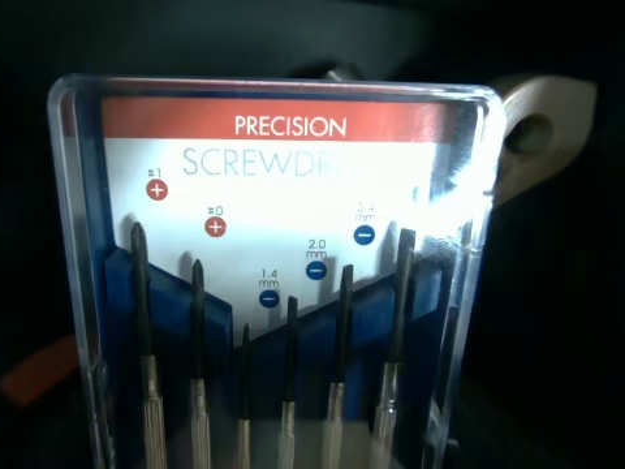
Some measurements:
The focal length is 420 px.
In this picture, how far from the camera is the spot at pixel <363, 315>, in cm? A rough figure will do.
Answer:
about 8 centimetres
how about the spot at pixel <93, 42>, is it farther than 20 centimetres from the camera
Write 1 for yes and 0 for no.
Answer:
0
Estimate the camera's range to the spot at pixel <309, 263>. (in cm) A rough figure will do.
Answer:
about 8 centimetres
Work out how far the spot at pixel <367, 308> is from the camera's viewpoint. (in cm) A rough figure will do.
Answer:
about 8 centimetres
